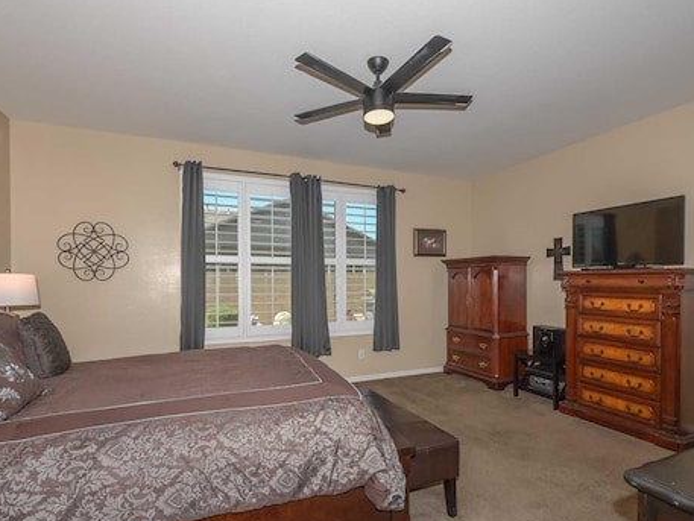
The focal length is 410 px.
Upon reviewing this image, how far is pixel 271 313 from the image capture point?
4697 mm

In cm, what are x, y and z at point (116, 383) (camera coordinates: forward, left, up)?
(216, 121, -65)

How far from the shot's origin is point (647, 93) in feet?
10.5

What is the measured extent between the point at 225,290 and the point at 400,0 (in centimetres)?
327

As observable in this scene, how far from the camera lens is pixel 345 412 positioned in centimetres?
174

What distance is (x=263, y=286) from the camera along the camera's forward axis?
15.4ft

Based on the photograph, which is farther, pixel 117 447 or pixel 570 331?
pixel 570 331

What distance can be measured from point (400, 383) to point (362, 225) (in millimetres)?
1989

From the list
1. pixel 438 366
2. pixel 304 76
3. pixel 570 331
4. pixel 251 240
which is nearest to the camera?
pixel 304 76

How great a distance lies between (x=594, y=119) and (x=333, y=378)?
10.9ft

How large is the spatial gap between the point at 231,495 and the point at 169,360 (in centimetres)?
143

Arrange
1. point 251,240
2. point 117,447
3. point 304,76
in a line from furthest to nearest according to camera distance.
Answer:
point 251,240 → point 304,76 → point 117,447

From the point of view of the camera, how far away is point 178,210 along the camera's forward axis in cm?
430

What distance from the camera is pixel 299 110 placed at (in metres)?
3.55

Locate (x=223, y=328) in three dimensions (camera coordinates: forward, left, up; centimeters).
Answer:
(448, 133, -75)

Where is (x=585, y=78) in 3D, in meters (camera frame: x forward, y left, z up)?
(2.96, -1.69, 1.28)

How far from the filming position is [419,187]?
554 cm

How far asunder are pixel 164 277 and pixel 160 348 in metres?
0.72

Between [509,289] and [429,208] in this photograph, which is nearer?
[509,289]

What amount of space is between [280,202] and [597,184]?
3327 mm

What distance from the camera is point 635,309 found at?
10.4ft

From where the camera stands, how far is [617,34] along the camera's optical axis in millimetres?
2441
